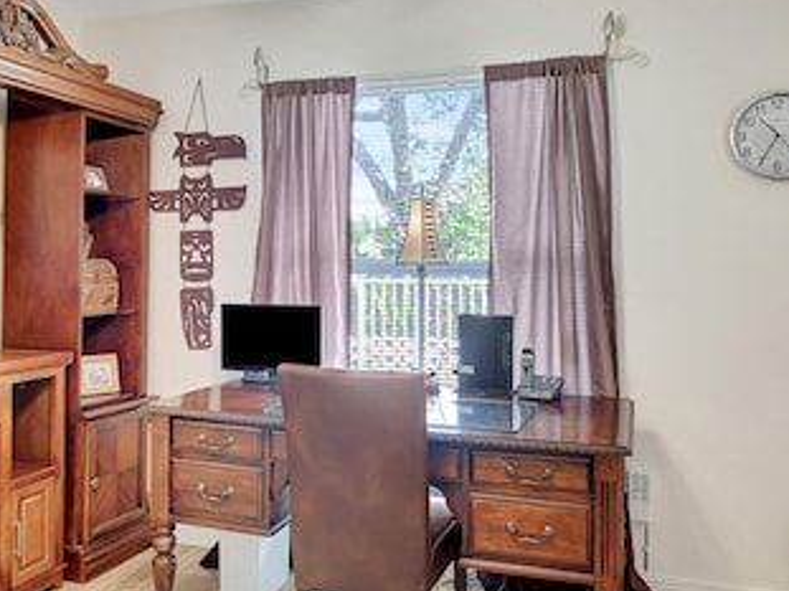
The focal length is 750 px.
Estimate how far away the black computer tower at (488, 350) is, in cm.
290.8
